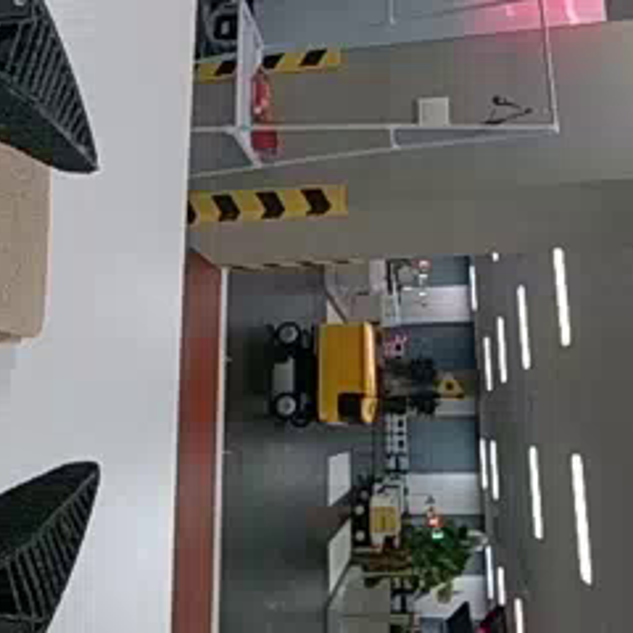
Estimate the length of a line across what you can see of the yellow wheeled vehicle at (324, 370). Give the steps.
Physical size ≈ 69.3 cm
Opposite edges: (323, 421), (326, 326)
Apparent size = sqrt((326 - 323)^2 + (421 - 326)^2) = 95 px
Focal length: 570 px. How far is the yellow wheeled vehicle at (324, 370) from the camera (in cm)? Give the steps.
Distance = focal length * physical size / apparent size = 570 * 69.3 / 95 = 415.8 cm
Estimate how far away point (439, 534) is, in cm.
885.9
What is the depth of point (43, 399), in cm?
39.8
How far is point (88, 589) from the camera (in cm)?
44.1
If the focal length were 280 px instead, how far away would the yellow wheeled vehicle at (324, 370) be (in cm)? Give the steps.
Distance = focal length * physical size / apparent size = 280 * 69.3 / 95 = 204.3 cm
